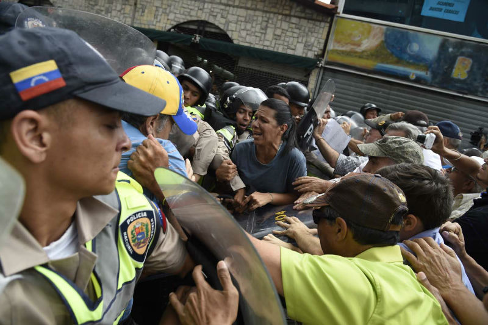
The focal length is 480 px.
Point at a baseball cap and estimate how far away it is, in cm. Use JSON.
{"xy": [365, 200], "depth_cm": 123.2}
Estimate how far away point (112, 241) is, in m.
1.033
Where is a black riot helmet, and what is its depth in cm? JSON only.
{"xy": [244, 99], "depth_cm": 250.8}
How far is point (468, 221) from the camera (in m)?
1.664
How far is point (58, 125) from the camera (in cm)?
93.3
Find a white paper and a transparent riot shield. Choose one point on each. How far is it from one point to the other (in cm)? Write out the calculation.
White paper: pixel (333, 138), depth ≈ 240.2 cm
Transparent riot shield: pixel (96, 35), depth ≈ 167.5 cm
Difference in the image plane ≈ 102.0 cm
Depth difference = 240.2 − 167.5 = 72.7 cm
Total distance = √(difference in the image plane² + depth difference²) = √(102.0² + 72.7²) = 125.3 cm
